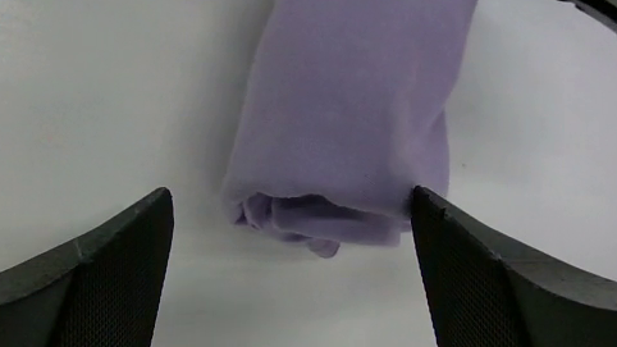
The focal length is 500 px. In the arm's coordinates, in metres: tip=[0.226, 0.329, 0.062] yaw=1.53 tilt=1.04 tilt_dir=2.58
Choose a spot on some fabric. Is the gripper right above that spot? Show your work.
Fabric: at (342, 131)
Going straight down, the gripper lands at: (289, 205)
Gap right in the picture ≈ 0.003 m
Gap up in the picture ≈ 0.022 m
Picture right, in the arm's axes = (cos(yaw), sin(yaw)) = (cos(1.53), sin(1.53)) = (0.041, 0.999)
Picture up, in the arm's axes = (-sin(yaw), cos(yaw)) = (-0.999, 0.041)
Move = gap right * picture right + gap up * picture up = 0.003 * (0.041, 0.999) + 0.022 * (-0.999, 0.041) = (-0.022, 0.004) m
New position = tip + move = (0.226, 0.329) + (-0.022, 0.004) = (0.204, 0.333) m
Distance to move = sqrt((-0.022)^2 + 0.004^2) = 0.022 m
Lined up (within 0.02 m)? 0.022 >= 0.02, so no
